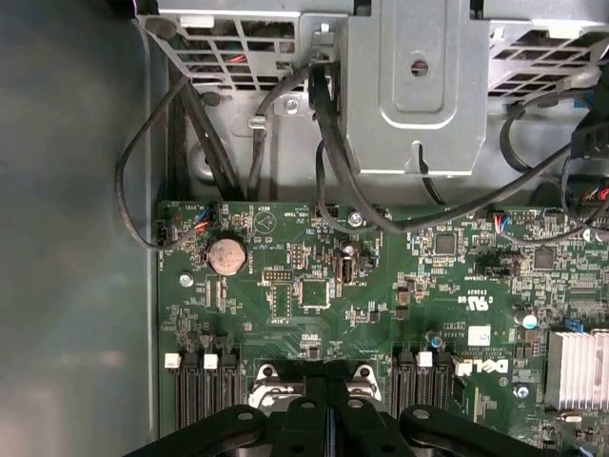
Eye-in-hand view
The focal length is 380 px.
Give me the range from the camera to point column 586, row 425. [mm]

About 226 mm

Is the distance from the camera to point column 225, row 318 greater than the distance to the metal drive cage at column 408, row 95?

Yep

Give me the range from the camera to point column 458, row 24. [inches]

About 5.0 in

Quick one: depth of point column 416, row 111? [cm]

About 12.9 cm

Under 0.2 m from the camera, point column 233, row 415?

Yep

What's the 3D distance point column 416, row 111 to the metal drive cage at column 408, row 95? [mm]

About 6 mm

